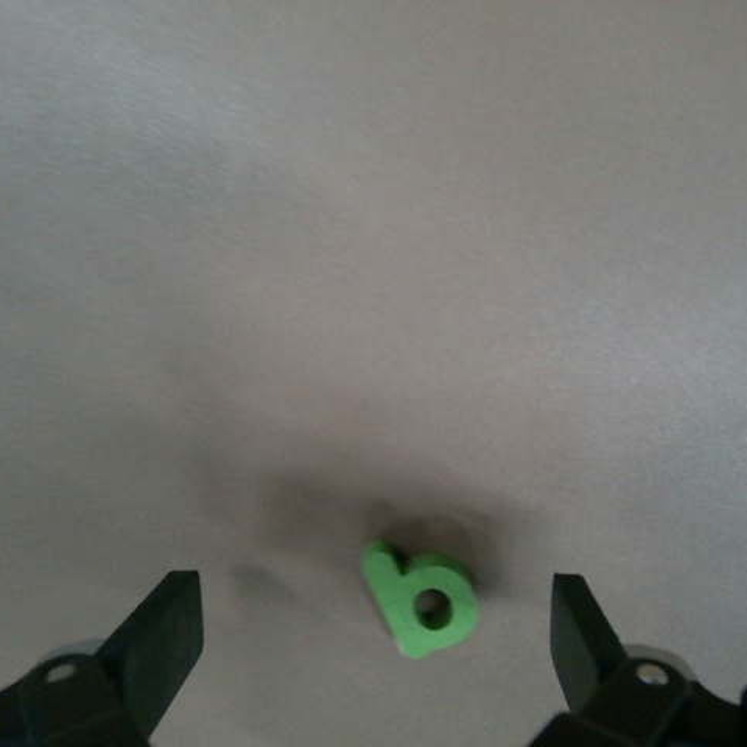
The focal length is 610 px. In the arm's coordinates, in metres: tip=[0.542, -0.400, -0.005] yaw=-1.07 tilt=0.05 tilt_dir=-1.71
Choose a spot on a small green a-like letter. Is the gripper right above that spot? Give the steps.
Small green a-like letter: at (397, 582)
Where the gripper would land: (376, 608)
Offset right in the picture ≈ 0.006 m
Offset up in the picture ≈ 0.011 m
Picture right, in the arm's axes = (cos(yaw), sin(yaw)) = (cos(-1.07), sin(-1.07)) = (0.480, -0.877)
Picture up, in the arm's axes = (-sin(yaw), cos(yaw)) = (0.877, 0.480)
Move = offset right × picture right + offset up × picture up = 0.006 × (0.480, -0.877) + 0.011 × (0.877, 0.480) = (0.013, 0.000) m
Goal = tip + move = (0.542, -0.400) + (0.013, 0.000) = (0.555, -0.400) m
Distance to move = √(0.013² + 0.000²) = 0.013 m
Lined up (within 0.02 m)? 0.013 < 0.02, so yes
